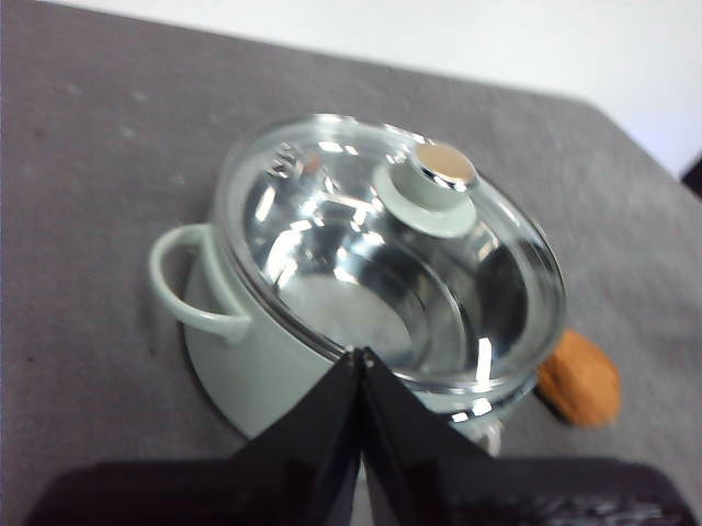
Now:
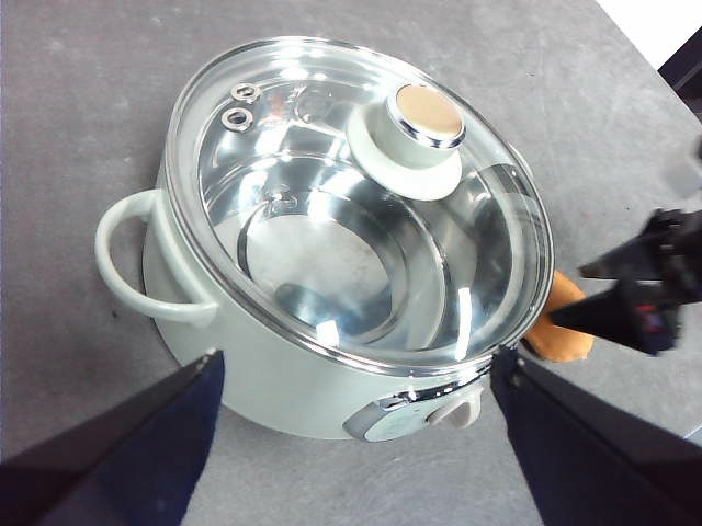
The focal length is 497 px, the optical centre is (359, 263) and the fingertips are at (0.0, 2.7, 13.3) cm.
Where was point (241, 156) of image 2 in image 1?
[281, 212]
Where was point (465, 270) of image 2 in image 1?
[481, 313]
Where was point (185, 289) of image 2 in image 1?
[223, 307]
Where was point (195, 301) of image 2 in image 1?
[231, 315]
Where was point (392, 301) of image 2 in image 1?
[412, 351]
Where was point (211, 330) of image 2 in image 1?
[242, 350]
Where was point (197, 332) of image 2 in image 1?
[229, 351]
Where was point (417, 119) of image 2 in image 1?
[435, 166]
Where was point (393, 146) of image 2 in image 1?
[415, 192]
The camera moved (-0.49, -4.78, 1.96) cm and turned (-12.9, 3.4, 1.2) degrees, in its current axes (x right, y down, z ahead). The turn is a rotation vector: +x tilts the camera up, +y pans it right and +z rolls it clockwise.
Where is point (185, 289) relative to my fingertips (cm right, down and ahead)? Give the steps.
Match in image 1: (223, 307)
Lens distortion: small
With the camera's turn undone = (223, 307) rotated by (12.9, -3.4, -1.2) degrees = (190, 198)
Shift in y = 198 - 289 = -91 px
Pixels from centre = 198 - 263 = -65 px
Depth = (focal length * move down - pixels from centre * move ahead) / shift = (497 * (-4.78) - (-65) * 1.96) / (-91) = (-2375.66 - (-127.4)) / (-91) = -2248.26 / (-91) = 24.7 cm
Right of the camera = (x - centre x) * depth / focal length = (185 - 359) * 24.7 / 497 = -8.6 cm
Down from the camera = (y - centre y) * depth / focal length = (289 - 263) * 24.7 / 497 = 1.3 cm
Offset = (right, down, depth) - fingertips = (-8.6, 1.3, 24.7) - (0.0, 2.7, 13.3) = (-8.6, -1.4, 11.4) cm
Between the fingers? no
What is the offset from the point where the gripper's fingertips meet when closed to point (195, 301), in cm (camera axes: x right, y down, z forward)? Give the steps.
Match in image 1: (231, 315)
Lens distortion: small
With the camera's turn undone = (231, 315) rotated by (12.9, -3.4, -1.2) degrees = (199, 206)
Shift in y = 206 - 301 = -95 px
Pixels from centre = 206 - 263 = -57 px
Depth = (focal length * move down - pixels from centre * move ahead) / shift = (497 * (-4.78) - (-57) * 1.96) / (-95) = (-2375.66 - (-111.72)) / (-95) = -2263.94 / (-95) = 23.8 cm
Right of the camera = (x - centre x) * depth / focal length = (195 - 359) * 23.8 / 497 = -7.9 cm
Down from the camera = (y - centre y) * depth / focal length = (301 - 263) * 23.8 / 497 = 1.8 cm
Offset = (right, down, depth) - fingertips = (-7.9, 1.8, 23.8) - (0.0, 2.7, 13.3) = (-7.9, -0.9, 10.5) cm
Between the fingers? no
